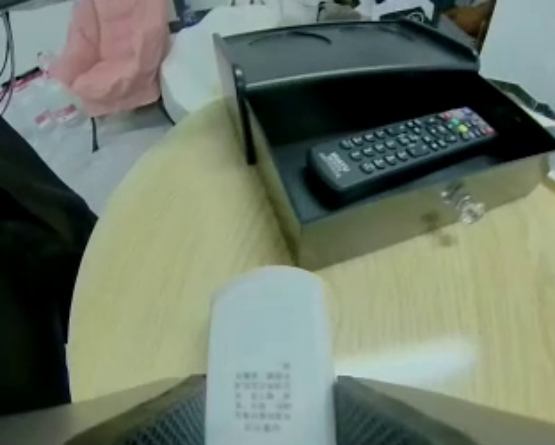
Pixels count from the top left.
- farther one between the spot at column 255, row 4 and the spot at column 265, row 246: The spot at column 255, row 4.
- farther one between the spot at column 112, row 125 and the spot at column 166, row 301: The spot at column 112, row 125.
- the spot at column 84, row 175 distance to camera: 1371 mm.
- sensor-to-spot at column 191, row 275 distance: 174 mm.
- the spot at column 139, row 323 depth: 155 mm.
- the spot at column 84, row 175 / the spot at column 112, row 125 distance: 479 mm.
